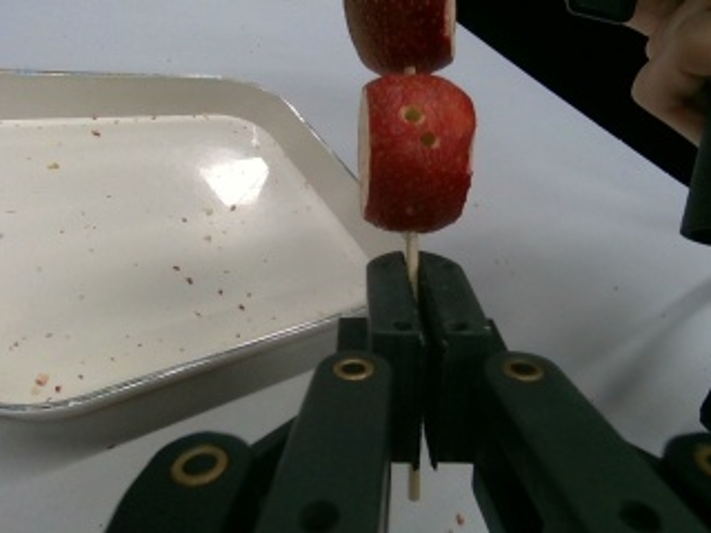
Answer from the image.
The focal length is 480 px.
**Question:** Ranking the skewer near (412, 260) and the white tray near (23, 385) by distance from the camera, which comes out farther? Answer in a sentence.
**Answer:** Of the skewer near (412, 260) and the white tray near (23, 385), the more remote from the camera is the white tray.

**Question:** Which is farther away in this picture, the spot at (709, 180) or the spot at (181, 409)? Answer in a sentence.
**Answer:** For the spot at (709, 180) versus the spot at (181, 409), the deeper object is the spot at (181, 409).

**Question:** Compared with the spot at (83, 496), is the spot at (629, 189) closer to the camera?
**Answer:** no

